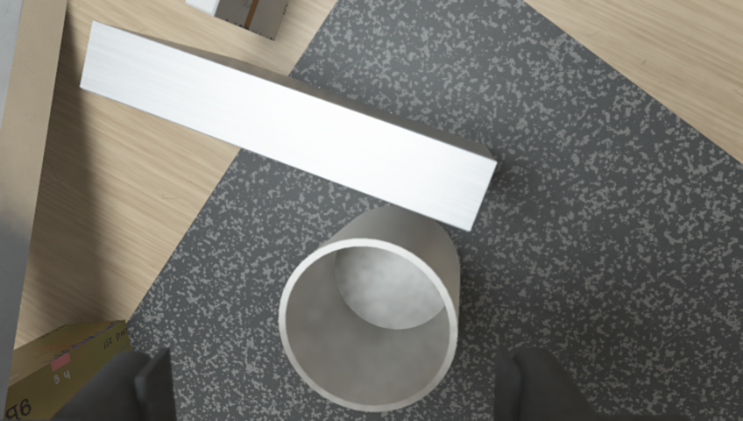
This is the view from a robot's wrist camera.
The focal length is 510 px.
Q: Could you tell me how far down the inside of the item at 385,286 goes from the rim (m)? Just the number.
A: 0.07
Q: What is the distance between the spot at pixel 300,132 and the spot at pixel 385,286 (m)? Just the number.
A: 0.13
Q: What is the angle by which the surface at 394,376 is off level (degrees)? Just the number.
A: 90
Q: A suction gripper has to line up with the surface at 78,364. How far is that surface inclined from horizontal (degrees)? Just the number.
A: 90
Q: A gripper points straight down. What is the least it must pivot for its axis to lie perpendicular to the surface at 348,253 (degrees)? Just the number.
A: 0
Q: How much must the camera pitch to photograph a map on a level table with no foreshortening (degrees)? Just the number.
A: 15
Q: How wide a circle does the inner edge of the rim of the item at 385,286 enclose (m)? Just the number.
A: 0.06
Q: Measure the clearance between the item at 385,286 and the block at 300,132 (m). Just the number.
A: 0.02
